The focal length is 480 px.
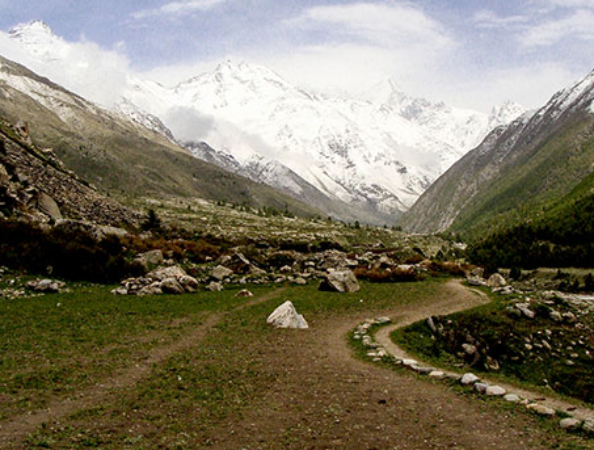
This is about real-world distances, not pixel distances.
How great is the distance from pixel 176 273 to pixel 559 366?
84.5 feet

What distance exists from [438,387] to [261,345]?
799cm

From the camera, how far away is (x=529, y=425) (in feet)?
44.0

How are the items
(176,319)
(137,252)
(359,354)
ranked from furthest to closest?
(137,252) > (176,319) > (359,354)

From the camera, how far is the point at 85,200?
64.4 m

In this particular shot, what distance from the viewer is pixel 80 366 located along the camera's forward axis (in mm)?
16285

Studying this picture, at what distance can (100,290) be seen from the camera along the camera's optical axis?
32.6m

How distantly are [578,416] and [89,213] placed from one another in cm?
5963

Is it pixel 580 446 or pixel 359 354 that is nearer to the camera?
pixel 580 446

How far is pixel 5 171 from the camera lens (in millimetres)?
52145

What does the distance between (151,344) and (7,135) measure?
60.2 meters

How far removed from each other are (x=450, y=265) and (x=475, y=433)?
4703cm

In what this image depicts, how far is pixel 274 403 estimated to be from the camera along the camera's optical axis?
14228mm

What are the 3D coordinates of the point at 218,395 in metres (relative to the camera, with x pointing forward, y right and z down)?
(14.56, -2.31, 5.01)

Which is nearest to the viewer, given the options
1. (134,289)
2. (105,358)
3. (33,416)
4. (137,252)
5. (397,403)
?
(33,416)

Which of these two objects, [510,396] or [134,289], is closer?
[510,396]

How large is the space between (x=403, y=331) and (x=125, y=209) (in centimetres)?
5936

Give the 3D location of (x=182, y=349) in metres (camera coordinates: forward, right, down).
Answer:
(19.91, -4.60, 5.02)

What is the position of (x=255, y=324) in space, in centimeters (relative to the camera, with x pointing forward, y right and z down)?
(2576, -220, 521)

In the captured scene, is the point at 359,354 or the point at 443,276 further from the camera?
the point at 443,276

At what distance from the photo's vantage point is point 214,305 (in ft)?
101

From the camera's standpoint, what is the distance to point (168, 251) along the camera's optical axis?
47.6 meters

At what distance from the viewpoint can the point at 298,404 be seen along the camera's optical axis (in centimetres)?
1422
